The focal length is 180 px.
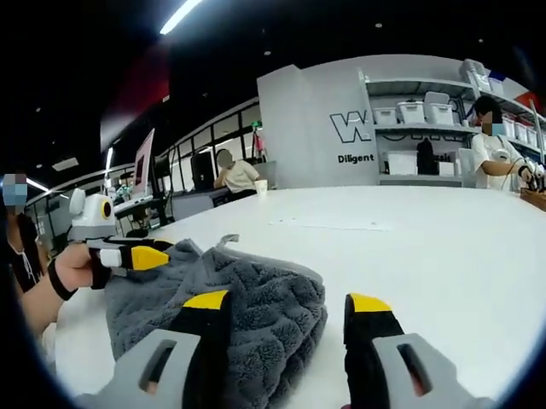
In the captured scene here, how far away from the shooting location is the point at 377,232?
31.3cm

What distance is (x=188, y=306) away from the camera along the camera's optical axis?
0.075 metres

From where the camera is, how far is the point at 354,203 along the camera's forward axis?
55.2cm

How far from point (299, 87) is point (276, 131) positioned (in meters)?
0.814

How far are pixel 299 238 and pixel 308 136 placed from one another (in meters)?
2.499

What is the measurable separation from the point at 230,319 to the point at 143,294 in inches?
4.33

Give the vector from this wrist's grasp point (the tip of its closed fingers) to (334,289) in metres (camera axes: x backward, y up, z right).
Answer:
(-0.058, -0.031, 0.047)

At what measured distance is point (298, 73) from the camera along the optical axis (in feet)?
7.164

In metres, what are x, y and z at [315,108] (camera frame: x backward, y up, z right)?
(-2.340, 1.558, 0.481)

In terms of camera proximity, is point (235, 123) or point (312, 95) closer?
point (312, 95)

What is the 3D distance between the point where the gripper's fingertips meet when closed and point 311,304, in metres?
0.021

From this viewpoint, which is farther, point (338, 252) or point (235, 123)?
point (235, 123)

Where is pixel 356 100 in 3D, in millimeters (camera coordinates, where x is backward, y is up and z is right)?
(-2036, 1600, 1036)

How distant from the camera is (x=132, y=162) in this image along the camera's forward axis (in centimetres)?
398.5

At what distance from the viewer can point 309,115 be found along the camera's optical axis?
2415 millimetres

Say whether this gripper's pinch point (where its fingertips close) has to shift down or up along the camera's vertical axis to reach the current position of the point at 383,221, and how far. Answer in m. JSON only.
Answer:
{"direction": "up", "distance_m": 0.035}

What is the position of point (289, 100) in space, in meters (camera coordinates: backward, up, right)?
(-2.382, 1.736, 0.103)

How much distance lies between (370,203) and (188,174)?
552.0cm

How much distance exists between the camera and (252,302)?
10.6 cm

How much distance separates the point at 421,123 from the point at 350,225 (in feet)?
5.948

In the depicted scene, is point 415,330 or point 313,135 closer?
point 415,330

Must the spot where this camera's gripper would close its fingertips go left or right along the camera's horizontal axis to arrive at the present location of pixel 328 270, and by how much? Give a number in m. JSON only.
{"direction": "right", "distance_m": 0.048}

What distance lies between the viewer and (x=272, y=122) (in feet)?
8.584

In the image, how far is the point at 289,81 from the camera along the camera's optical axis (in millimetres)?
2270

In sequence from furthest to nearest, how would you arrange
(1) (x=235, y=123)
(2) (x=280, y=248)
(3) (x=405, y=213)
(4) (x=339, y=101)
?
(1) (x=235, y=123), (4) (x=339, y=101), (3) (x=405, y=213), (2) (x=280, y=248)

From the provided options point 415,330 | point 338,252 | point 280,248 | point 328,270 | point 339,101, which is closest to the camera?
point 415,330

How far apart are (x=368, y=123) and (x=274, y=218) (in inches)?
92.38
